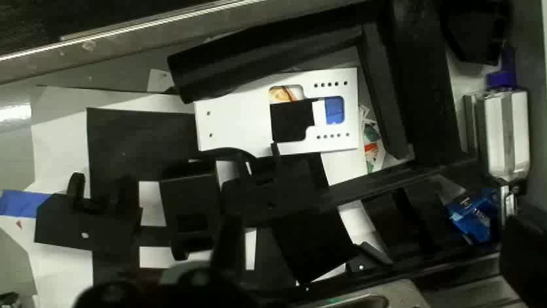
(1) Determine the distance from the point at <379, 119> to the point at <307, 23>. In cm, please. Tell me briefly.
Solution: Estimated: 10.1 cm.
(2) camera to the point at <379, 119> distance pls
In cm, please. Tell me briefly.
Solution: Approximately 40.1 cm.
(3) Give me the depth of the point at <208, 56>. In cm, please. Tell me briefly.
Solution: I'd estimate 37.0 cm.
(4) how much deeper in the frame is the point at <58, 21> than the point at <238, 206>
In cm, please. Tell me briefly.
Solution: About 64.2 cm.
